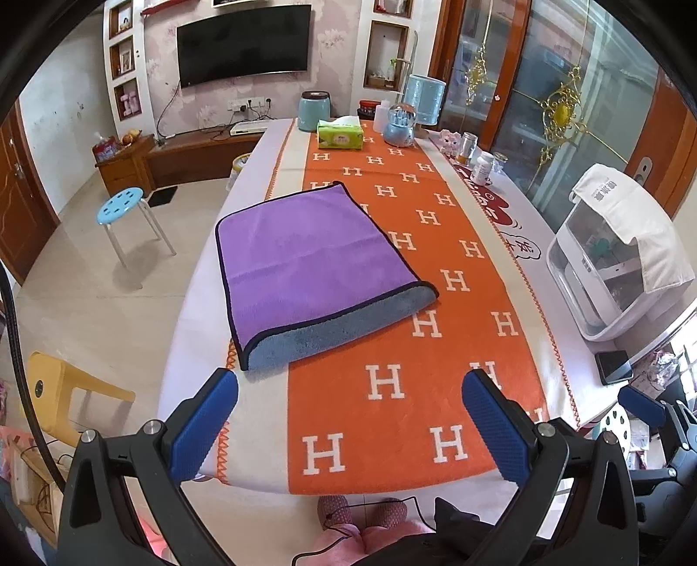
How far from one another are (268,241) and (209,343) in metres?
0.203

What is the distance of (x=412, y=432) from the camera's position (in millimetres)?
283

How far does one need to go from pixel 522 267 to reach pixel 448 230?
0.187 m

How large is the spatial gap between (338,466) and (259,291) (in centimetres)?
25.9

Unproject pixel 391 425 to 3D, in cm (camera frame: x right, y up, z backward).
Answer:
(5.3, -15.4, -28.7)

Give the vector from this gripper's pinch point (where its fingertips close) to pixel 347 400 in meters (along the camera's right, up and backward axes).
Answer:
(0.001, -0.091, -0.172)

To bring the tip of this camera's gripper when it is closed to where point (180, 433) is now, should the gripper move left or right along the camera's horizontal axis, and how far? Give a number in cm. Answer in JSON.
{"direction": "left", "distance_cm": 5.1}

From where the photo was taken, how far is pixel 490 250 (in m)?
0.501

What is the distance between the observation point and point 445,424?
0.951 ft

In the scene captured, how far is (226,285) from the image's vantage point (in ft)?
1.251

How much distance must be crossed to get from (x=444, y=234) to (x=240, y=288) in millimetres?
398

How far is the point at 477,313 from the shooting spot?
398mm

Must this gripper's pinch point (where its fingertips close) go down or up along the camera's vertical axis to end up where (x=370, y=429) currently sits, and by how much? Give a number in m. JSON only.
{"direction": "down", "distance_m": 0.121}

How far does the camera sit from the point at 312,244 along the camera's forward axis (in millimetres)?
449

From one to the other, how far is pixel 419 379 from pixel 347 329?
4.52 inches

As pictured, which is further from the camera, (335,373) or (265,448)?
(335,373)

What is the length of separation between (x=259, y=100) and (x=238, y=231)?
81.92 inches

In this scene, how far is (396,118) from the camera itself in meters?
0.720

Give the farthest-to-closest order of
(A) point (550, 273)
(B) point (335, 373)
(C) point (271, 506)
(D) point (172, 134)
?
(D) point (172, 134) → (C) point (271, 506) → (A) point (550, 273) → (B) point (335, 373)

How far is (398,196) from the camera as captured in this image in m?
0.579

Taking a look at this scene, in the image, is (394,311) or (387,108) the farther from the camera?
(387,108)

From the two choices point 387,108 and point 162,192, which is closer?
point 387,108

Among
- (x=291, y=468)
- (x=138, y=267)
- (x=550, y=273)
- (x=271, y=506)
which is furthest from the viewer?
(x=138, y=267)

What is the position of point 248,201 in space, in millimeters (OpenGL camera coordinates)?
(-209, 200, -522)

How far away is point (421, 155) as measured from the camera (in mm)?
766

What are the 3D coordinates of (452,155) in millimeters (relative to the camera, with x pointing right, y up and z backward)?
(371, 492, -798)

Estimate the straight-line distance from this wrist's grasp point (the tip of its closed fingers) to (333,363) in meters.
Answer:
0.207
